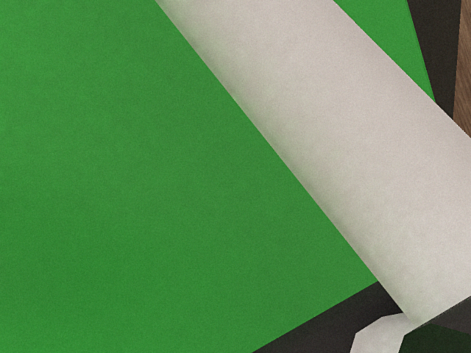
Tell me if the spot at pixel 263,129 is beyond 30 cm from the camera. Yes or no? Yes
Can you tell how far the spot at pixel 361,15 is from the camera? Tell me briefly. Roughly 109.1 cm from the viewpoint.
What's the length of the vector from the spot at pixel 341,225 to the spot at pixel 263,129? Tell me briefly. ~7.4 cm
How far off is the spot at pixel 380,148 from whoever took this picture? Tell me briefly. Its depth is about 56.8 cm.
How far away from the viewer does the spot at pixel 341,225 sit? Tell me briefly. Around 58.5 cm.
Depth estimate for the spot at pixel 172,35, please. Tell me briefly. 107.8 cm or so.
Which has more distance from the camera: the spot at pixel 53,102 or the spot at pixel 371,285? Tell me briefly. It would be the spot at pixel 53,102.
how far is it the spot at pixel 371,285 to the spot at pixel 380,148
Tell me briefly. I'd say 7.4 cm.
